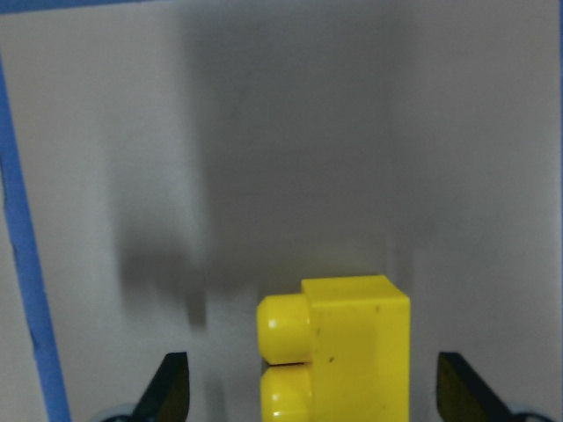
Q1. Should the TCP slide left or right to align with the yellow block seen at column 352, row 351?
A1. Right

